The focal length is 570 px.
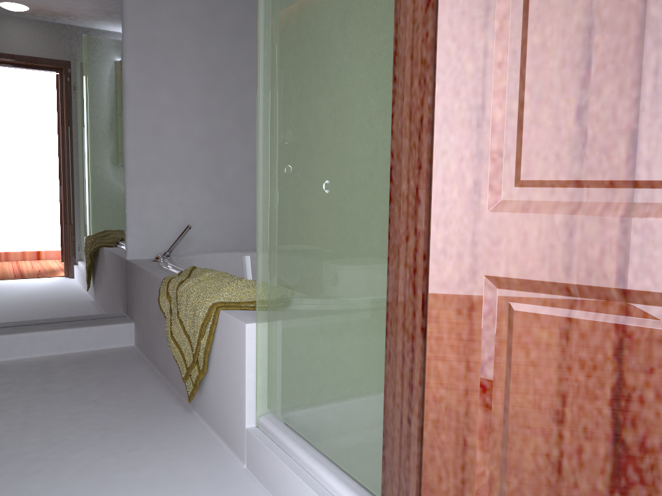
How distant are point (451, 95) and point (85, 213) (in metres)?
2.72

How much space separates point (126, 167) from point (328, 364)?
87.8 inches

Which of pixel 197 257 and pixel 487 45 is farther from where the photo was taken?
pixel 197 257

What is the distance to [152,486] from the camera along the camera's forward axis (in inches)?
64.8

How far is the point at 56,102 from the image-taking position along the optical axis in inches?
117

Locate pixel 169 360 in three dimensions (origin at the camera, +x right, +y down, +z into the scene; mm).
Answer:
(-710, 495, 2513)

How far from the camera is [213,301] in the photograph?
6.38ft

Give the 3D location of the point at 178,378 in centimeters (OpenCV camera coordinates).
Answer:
(-63, 54, 239)

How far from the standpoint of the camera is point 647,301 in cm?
70

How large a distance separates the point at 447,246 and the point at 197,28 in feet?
9.68

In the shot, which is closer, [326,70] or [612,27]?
[612,27]

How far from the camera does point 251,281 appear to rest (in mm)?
2091

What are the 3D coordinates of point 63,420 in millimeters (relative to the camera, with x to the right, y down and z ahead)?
(-985, 633, 2107)

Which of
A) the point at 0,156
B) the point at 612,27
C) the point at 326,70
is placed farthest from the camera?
the point at 0,156

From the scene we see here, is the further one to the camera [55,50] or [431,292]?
[55,50]

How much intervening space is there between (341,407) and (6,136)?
2416 mm

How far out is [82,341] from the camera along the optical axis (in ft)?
9.81

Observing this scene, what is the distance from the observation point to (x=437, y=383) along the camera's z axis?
86 cm

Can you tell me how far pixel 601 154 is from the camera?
0.72 meters

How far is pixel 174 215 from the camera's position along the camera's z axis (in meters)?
3.36

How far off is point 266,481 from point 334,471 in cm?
32

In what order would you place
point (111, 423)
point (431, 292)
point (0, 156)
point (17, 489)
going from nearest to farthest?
1. point (431, 292)
2. point (17, 489)
3. point (111, 423)
4. point (0, 156)

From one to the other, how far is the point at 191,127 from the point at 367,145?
2.35 meters
